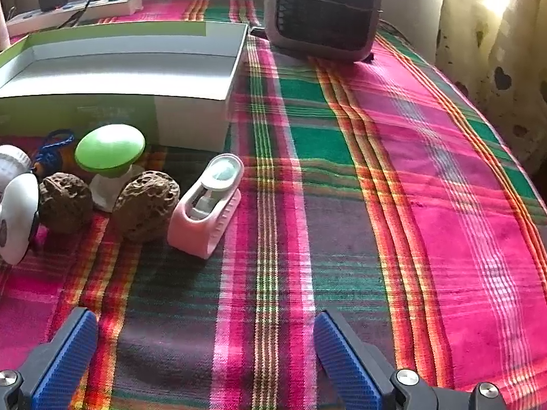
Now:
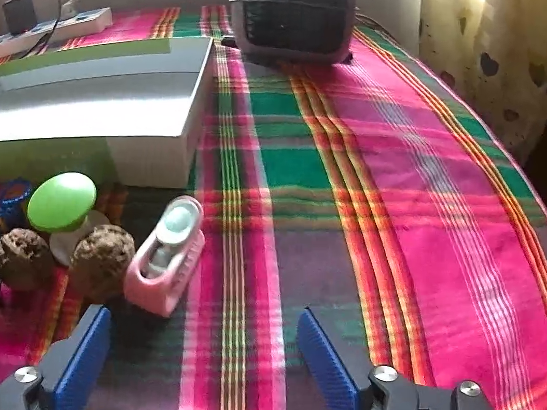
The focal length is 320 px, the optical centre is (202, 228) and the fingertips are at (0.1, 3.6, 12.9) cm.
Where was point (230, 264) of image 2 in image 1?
[264, 219]
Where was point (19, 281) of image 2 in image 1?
[59, 222]
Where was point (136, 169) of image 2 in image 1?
[178, 129]
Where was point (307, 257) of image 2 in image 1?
[333, 220]
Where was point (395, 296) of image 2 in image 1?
[411, 261]
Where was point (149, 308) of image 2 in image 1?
[188, 250]
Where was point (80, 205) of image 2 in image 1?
[130, 149]
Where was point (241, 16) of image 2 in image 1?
[273, 8]
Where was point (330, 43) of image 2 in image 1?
[355, 42]
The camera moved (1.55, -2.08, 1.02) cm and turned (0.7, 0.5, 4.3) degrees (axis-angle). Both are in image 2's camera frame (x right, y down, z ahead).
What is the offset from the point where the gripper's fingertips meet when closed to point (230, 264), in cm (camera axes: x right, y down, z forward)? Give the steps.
Same point in image 1: (264, 219)
Lens distortion: small
With the camera's turn undone = (264, 219) rotated by (-0.7, -0.5, -4.3) degrees = (260, 218)
Shift in y = 218 - 264 = -46 px
Pixels from centre = 218 - 228 = -10 px
Depth = (focal length × move down - pixels from centre × move ahead) / shift = (320 × (-2.08) - (-10) × 1.02) / (-46) = (-665.6 - (-10.2)) / (-46) = -655.4 / (-46) = 14.2 cm
Right of the camera = (x - centre x) × depth / focal length = (230 - 202) × 14.2 / 320 = 1.2 cm
Down from the camera = (y - centre y) × depth / focal length = (264 - 228) × 14.2 / 320 = 1.6 cm
From the fingertips = (right, down, depth) - fingertips = (1.2, 1.6, 14.2) - (0.1, 3.6, 12.9) = (1.1, -2.0, 1.3) cm
Between the fingers? no
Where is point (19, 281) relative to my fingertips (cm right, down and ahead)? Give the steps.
Same point in image 1: (59, 222)
Lens distortion: too large to triangulate
Estimated depth ≈ 12.3 cm
Right of the camera ≈ -8.0 cm
Down from the camera ≈ 2.4 cm
From the fingertips = (right, down, depth) - fingertips = (-8.0, 2.4, 12.3) - (0.1, 3.6, 12.9) = (-8.1, -1.2, -0.6) cm
Between the fingers? no
